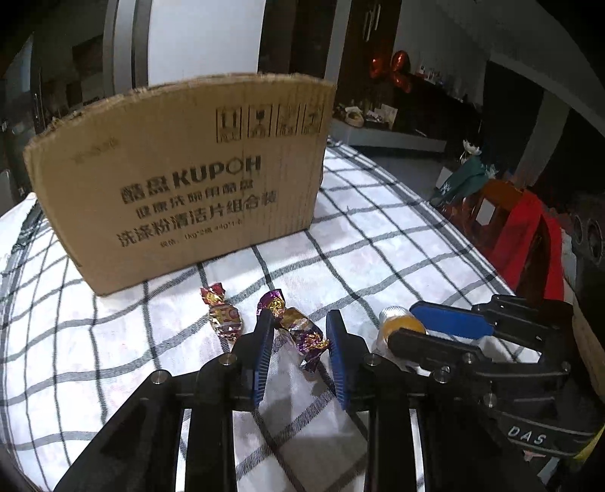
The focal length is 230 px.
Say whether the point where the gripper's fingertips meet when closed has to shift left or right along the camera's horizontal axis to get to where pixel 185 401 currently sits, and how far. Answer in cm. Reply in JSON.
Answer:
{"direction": "left", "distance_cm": 4.0}

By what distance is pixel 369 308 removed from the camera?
0.191 metres

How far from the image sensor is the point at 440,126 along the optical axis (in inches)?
99.98

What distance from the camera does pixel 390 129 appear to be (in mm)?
2120

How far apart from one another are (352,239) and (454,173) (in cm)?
39.8

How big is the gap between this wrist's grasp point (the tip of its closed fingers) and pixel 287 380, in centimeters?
5.1

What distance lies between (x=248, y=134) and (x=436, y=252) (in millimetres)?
247

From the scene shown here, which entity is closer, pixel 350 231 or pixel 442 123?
pixel 350 231

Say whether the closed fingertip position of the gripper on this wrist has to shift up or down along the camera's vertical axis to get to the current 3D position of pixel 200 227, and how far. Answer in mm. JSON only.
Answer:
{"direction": "up", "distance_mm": 59}

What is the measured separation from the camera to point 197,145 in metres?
0.124

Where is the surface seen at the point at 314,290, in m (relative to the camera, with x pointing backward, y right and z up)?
(-0.197, 0.012, -0.029)

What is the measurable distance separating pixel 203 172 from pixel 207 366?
0.400 ft

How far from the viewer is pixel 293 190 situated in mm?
197

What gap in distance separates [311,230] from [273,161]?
102mm

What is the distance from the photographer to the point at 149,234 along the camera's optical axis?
0.483ft

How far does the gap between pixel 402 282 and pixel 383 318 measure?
93mm

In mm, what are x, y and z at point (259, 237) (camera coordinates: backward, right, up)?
(-217, -38, 19)

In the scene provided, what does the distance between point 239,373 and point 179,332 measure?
0.108 meters

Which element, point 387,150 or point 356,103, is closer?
point 356,103

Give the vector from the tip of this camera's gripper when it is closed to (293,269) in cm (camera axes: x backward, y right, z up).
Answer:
(-8.0, -0.5, 2.4)

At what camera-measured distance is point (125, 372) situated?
0.396 feet

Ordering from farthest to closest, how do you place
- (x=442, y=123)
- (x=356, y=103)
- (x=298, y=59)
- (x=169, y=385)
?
(x=442, y=123)
(x=298, y=59)
(x=356, y=103)
(x=169, y=385)

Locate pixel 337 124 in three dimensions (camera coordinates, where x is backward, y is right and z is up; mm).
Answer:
(-2035, 376, 1330)

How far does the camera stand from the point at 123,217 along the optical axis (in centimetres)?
12.5

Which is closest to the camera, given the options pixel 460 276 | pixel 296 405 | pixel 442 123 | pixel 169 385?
pixel 169 385

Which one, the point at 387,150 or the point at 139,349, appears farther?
the point at 387,150

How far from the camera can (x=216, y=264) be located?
8.01 inches
